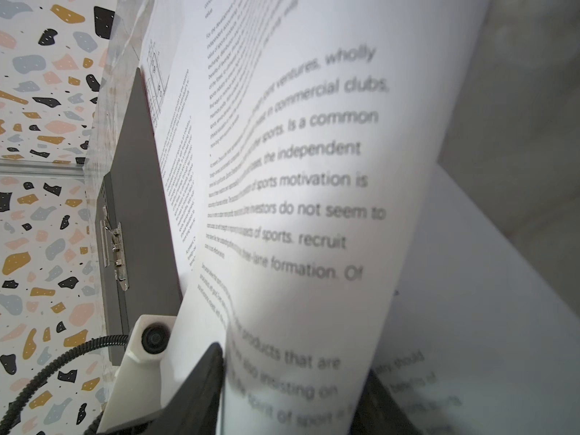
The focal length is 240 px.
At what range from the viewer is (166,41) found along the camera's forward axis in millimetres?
214

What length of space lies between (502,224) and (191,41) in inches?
8.25

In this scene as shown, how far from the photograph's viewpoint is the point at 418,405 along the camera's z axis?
82mm

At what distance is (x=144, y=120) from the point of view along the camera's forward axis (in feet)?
0.870

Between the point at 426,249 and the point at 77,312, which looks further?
the point at 77,312

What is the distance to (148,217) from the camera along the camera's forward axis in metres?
0.272

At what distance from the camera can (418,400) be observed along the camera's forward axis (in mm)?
82

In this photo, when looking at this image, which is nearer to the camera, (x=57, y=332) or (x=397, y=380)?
(x=397, y=380)

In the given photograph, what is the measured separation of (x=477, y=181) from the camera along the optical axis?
0.068m

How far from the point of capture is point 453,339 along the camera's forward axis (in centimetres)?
7.4

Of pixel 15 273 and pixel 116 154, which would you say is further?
pixel 15 273

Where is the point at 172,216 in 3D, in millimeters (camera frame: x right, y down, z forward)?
(-109, -1, 219)

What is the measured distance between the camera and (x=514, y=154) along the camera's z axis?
0.063 metres

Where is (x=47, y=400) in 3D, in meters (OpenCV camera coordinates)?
(-0.625, 0.439, 0.603)

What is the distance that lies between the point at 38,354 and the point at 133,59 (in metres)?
0.768

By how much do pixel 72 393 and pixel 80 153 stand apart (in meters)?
0.628

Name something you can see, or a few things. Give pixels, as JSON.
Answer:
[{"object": "bowed sheet", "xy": [314, 189]}]

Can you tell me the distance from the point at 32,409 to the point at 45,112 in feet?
2.231
